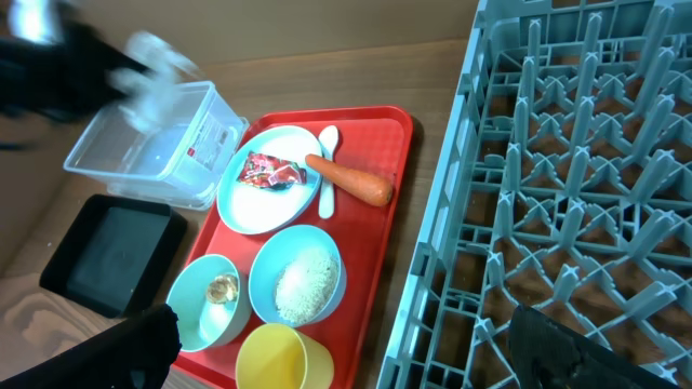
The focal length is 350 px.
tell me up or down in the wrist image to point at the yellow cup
down
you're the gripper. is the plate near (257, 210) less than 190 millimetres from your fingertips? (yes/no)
no
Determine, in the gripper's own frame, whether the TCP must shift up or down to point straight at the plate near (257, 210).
down
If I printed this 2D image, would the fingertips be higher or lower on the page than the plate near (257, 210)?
lower
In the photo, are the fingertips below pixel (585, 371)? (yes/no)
no
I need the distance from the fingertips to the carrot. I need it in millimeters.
333
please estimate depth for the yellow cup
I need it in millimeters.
357
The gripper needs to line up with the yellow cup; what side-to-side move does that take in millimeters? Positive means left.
60
